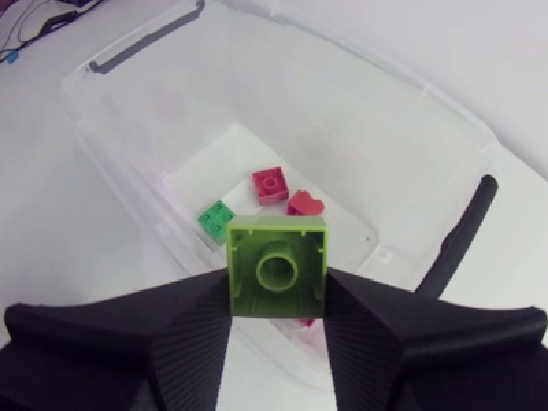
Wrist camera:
Prompt: I want to know how far the spot at (145, 82) is from the camera.
Response: ~25.6 cm

Prompt: What's the camera depth reading for the spot at (432, 291)?
Response: ~12.1 cm

Prompt: Need depth of the spot at (40, 223) from the camera.
Response: ~32.8 cm

Prompt: Which is closest to the camera between the spot at (376, 4) and the spot at (95, 99)?
Response: The spot at (95, 99)

Prompt: Depth check: which is nearer the camera, the spot at (67, 222) or the spot at (197, 348)?
Response: The spot at (197, 348)

Prompt: The spot at (432, 291) and the spot at (376, 4): distance?
Response: ~41.2 cm

Prompt: Distance of the spot at (95, 99) relative to the spot at (197, 348)?
Response: ~24.1 cm

